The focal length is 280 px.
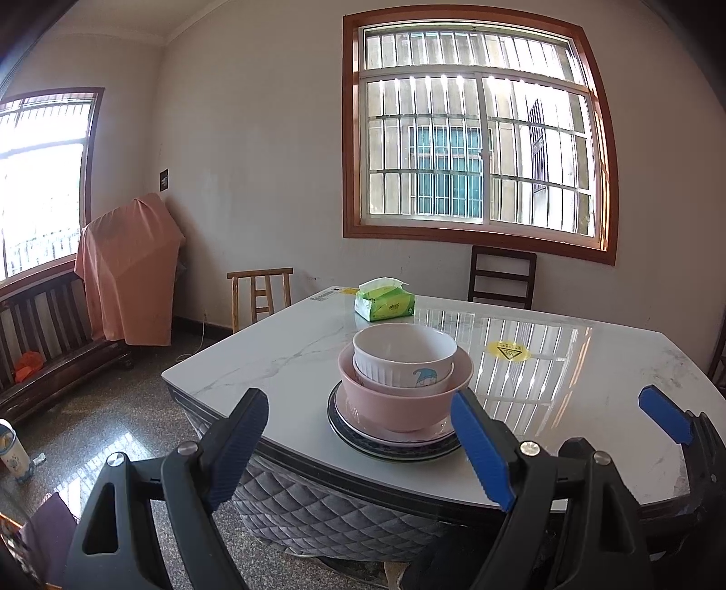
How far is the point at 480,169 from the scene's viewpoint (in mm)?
1288

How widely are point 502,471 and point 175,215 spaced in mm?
2666

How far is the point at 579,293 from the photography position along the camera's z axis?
1.11 metres

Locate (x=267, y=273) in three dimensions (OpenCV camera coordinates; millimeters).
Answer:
(-542, -240, 1583)

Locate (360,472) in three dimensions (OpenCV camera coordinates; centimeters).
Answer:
(0.3, 17.0, 26.4)

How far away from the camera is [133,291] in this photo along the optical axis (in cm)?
150.7

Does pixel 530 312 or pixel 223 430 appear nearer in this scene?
pixel 223 430

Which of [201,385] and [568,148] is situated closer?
[201,385]

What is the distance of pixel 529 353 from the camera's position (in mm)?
503

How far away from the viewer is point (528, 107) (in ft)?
3.41

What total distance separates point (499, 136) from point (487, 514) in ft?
5.56

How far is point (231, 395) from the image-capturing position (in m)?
0.39

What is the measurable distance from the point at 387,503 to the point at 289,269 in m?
1.51

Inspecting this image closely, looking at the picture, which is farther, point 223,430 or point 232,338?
point 232,338

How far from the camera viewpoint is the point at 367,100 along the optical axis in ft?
4.41

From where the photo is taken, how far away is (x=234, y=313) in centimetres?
152.7

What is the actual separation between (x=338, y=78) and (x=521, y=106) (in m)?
1.08

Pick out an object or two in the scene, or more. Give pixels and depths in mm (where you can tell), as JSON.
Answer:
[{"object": "green tissue pack", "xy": [385, 304], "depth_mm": 680}, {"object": "dark-rimmed plate", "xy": [399, 452], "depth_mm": 257}, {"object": "white marble table", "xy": [567, 409], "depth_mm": 321}, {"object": "yellow warning sticker", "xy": [507, 352], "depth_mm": 512}, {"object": "white ribbed bowl", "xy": [404, 359]}, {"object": "pink bowl", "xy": [404, 400], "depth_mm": 236}]
